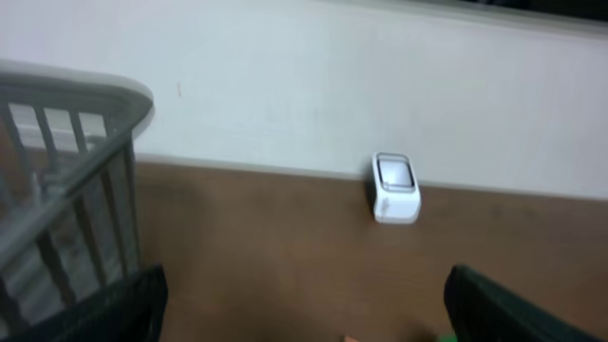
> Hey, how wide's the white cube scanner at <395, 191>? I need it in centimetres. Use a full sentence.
A grasp on the white cube scanner at <395, 191> requires a jaw opening of about 8.9 centimetres.
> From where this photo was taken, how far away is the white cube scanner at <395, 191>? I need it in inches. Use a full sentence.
The white cube scanner at <395, 191> has a depth from the camera of 22.7 inches.
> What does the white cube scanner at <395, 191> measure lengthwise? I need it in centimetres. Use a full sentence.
The object referred to as the white cube scanner at <395, 191> is roughly 13.7 centimetres long.
